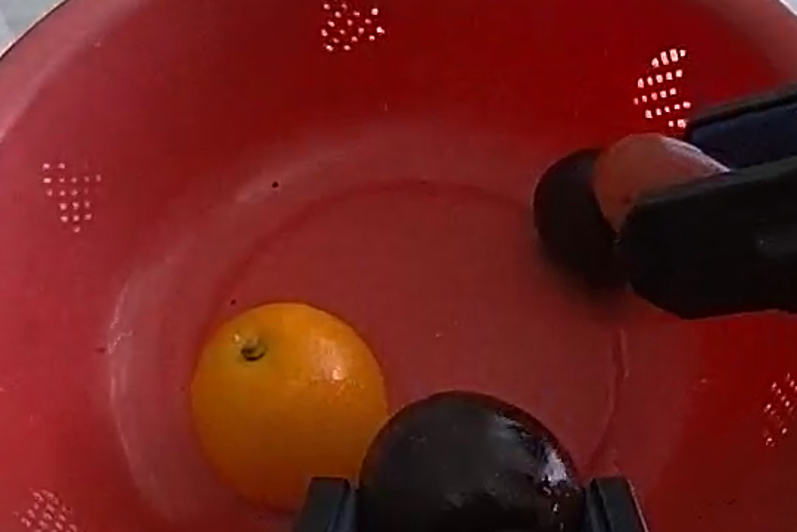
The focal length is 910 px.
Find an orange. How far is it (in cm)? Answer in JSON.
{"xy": [286, 386], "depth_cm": 16.0}
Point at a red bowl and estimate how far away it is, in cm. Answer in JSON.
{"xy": [327, 100], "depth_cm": 22.3}
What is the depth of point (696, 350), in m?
0.19
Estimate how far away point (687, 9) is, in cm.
18.8
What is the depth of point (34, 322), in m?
0.17
